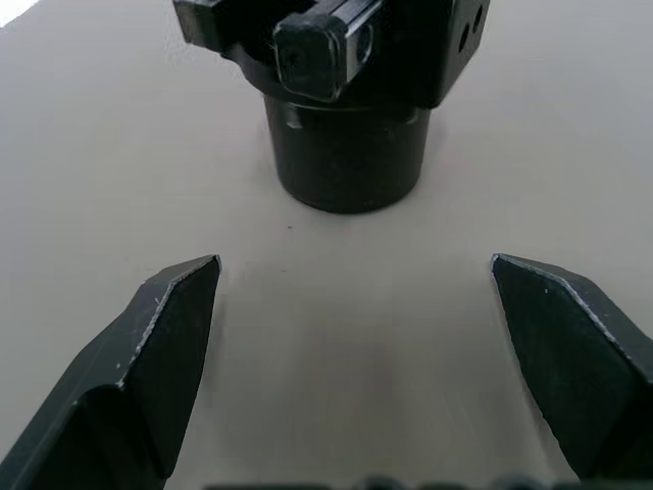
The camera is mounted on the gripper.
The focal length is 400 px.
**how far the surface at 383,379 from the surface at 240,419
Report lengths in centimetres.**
3.4 cm

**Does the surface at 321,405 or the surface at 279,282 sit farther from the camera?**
the surface at 279,282

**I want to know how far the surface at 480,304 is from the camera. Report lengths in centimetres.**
10.5 cm

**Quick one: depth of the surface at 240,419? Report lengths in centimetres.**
9.1 cm

